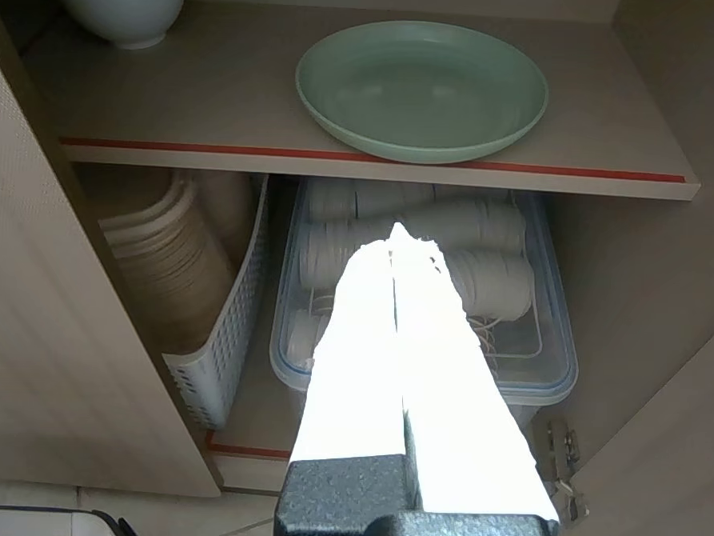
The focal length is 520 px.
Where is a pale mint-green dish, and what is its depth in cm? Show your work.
Location: (423, 90)
Opposite edges: (298, 92), (547, 92)
Apparent size = 547 - 298 = 249 px
Real size ≈ 20.3 cm
Distance = focal length · real size / apparent size = 520 · 20.3 / 249 = 42.4 cm
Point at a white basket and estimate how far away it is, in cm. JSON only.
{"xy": [206, 369], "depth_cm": 55.9}
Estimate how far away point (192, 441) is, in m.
0.53
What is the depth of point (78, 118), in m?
0.41
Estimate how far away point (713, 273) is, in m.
0.36
